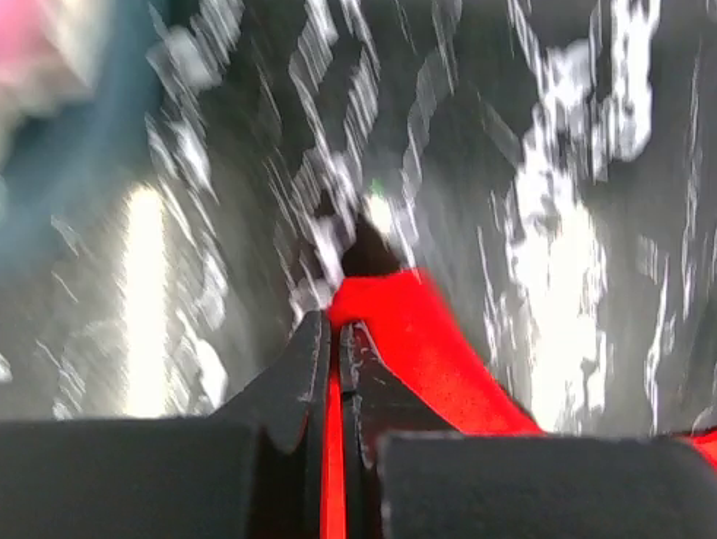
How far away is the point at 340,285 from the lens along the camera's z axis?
26.0 cm

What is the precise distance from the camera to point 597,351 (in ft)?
0.946

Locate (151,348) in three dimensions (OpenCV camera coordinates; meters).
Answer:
(-0.094, 0.036, 0.257)

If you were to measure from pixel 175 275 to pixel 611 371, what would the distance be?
0.219m

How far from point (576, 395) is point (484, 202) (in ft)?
0.377

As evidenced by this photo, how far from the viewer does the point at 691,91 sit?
0.843ft

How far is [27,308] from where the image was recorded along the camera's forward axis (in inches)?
9.63

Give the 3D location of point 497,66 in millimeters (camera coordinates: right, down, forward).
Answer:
(59, -87, 242)

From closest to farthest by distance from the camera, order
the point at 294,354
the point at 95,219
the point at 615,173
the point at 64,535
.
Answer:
1. the point at 64,535
2. the point at 294,354
3. the point at 95,219
4. the point at 615,173

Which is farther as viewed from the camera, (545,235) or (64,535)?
(545,235)

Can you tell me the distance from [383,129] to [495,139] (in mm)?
51

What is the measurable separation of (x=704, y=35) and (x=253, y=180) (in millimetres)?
209

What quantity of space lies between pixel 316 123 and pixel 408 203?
0.176 ft

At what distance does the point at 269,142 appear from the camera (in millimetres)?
239

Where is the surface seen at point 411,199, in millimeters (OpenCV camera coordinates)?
(23, -31, 254)

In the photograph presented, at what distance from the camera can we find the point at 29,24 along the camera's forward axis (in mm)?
168

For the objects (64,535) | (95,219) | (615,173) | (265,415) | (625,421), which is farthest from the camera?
(625,421)

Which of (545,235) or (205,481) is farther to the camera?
(545,235)

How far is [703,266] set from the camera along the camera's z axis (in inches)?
11.13

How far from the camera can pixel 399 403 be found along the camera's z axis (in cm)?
8.8

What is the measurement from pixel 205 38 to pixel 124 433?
0.727 feet

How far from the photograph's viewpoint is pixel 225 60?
0.227 metres
